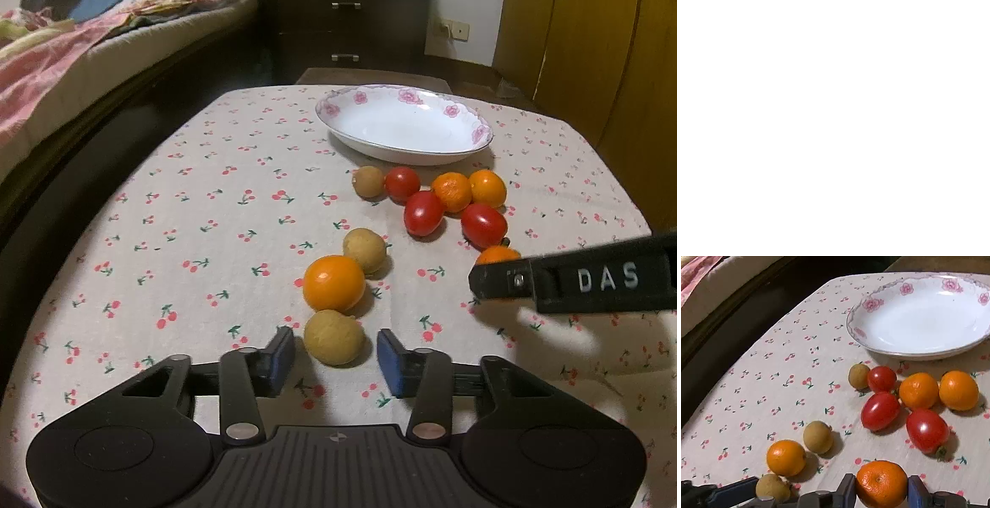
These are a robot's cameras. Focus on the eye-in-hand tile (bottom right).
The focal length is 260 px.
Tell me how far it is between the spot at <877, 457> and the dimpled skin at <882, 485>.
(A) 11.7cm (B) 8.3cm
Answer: B
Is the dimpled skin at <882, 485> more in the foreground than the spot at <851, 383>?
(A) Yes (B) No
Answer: A
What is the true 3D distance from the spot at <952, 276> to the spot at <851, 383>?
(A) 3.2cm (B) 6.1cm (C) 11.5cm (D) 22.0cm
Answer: D
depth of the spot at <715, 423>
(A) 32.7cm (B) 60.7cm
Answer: A
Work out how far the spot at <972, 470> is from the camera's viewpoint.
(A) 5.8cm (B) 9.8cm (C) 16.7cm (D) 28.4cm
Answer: C
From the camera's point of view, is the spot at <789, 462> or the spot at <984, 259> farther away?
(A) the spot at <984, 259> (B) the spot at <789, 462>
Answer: A
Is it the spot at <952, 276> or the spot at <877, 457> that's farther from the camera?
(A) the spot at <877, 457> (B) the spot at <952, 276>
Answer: B
